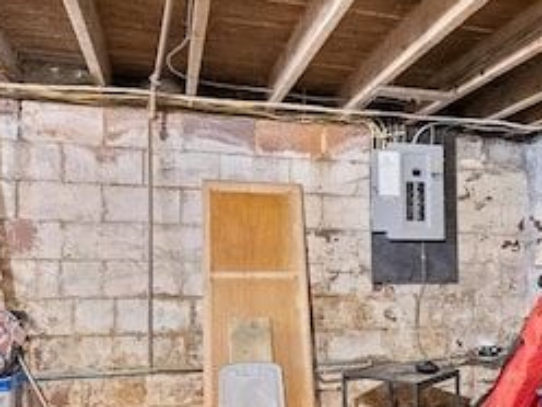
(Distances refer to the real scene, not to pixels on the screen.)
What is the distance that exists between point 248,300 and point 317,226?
2.50 ft

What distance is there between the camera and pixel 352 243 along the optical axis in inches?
161

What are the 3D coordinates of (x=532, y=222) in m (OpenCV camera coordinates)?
(2.05, 0.15, 4.21)

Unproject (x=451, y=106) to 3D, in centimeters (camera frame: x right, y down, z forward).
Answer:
(137, -71, 426)

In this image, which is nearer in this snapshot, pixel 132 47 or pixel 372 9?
pixel 372 9

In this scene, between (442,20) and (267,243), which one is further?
(267,243)

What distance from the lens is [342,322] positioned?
401 cm

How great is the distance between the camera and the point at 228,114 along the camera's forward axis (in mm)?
4066

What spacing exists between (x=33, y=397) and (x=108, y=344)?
525mm

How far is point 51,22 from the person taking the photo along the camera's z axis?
10.9 feet

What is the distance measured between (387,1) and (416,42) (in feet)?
0.74

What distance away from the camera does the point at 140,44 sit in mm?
3518

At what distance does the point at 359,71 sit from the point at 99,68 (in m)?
1.49

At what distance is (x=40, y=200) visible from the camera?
12.6 feet

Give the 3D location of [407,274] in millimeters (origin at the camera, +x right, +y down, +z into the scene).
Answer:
(1026, 536, 4083)

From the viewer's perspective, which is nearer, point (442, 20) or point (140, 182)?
point (442, 20)

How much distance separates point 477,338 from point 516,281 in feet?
1.82

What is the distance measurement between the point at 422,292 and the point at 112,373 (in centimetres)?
223

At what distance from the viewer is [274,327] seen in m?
3.67

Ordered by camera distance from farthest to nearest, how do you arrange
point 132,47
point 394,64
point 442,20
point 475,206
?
point 475,206 > point 132,47 > point 394,64 > point 442,20

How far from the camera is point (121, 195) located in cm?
393

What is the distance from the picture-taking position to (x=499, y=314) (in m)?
4.17

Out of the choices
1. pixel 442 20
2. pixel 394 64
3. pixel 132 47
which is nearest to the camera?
pixel 442 20
